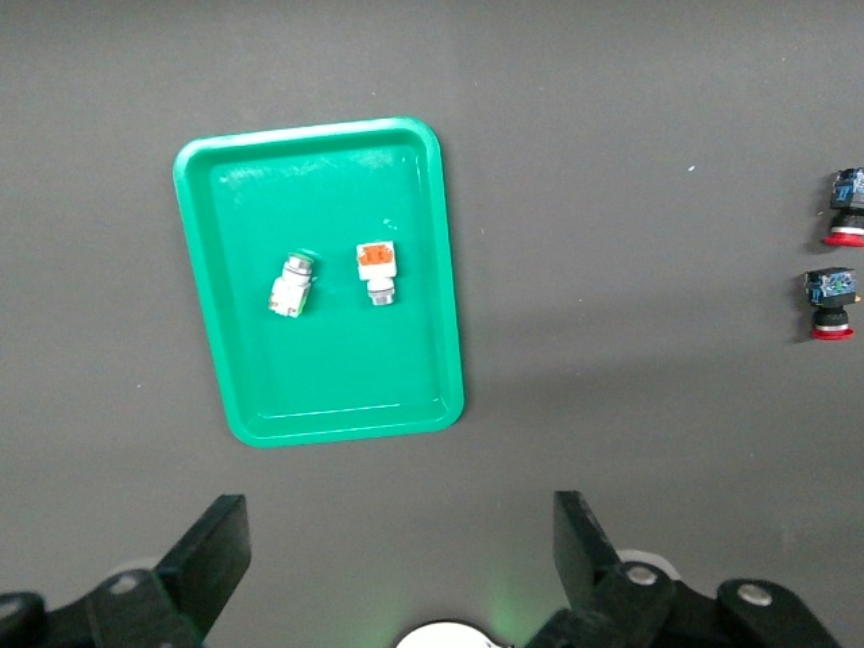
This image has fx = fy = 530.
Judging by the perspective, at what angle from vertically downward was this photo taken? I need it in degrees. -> 15
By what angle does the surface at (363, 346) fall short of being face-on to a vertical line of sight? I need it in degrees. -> 1
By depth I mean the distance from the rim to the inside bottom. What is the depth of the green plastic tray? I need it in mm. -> 29
